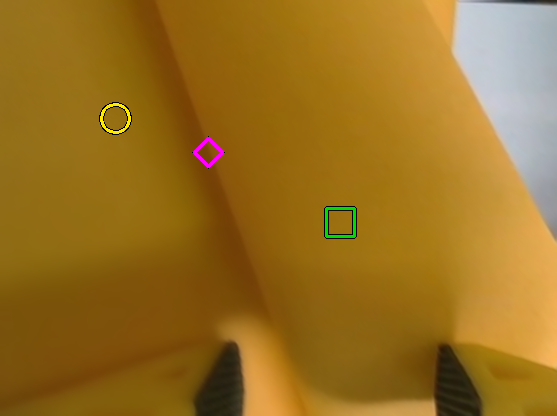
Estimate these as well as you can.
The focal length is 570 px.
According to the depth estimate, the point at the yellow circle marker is 7.7cm from the camera.
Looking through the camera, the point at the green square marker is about 8.7cm away.
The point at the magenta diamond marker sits 8.7cm from the camera.
